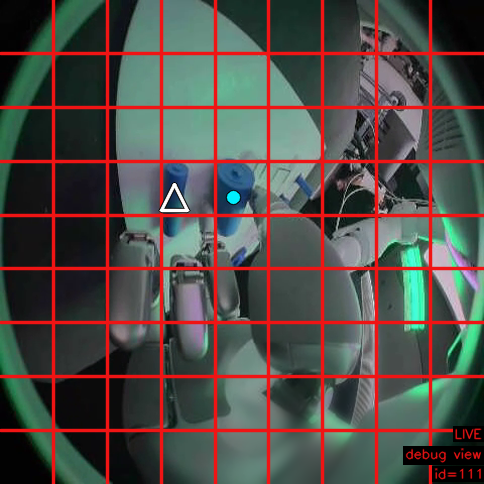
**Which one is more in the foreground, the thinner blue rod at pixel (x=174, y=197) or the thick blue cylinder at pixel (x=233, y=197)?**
thinner blue rod

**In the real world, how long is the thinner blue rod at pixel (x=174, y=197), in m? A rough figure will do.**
0.05

